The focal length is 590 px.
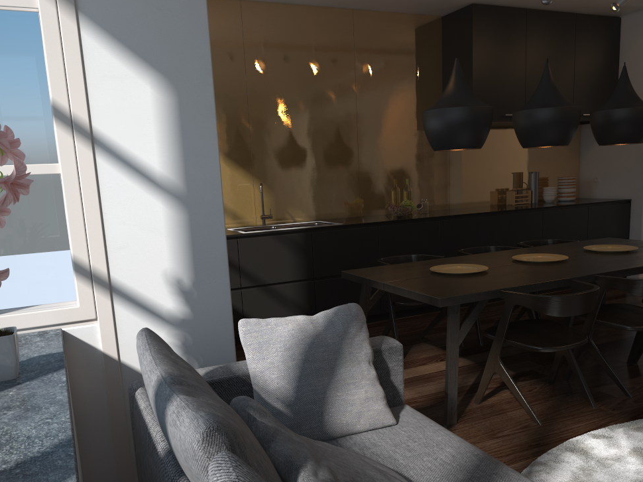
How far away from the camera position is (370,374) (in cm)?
201

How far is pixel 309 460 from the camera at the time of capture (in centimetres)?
128

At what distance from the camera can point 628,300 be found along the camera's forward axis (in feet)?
18.1

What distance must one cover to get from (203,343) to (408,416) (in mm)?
850

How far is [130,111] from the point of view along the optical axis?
7.03 feet

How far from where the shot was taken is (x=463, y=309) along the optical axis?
5.48m

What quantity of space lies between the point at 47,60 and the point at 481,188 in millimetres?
5106

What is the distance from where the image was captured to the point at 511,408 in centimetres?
314

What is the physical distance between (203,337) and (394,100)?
4112mm

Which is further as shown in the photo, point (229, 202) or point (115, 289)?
point (229, 202)

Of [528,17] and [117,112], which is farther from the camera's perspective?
[528,17]

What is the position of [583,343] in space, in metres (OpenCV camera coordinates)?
(1.37, 0.53, 3.01)

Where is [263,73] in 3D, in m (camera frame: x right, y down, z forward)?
(-0.51, -1.45, 5.28)

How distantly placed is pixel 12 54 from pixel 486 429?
20.2 metres

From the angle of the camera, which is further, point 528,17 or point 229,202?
point 528,17

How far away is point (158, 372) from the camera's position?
1.41 metres

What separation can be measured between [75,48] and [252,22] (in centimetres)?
339

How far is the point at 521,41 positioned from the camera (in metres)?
5.84

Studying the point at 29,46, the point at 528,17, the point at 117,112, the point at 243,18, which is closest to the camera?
the point at 117,112

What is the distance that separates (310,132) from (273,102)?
1.42 ft

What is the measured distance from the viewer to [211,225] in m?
2.29

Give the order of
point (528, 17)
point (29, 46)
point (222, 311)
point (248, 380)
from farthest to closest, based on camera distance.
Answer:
point (29, 46) > point (528, 17) > point (222, 311) > point (248, 380)

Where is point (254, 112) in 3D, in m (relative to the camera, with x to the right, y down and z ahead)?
(-0.59, -1.12, 5.27)
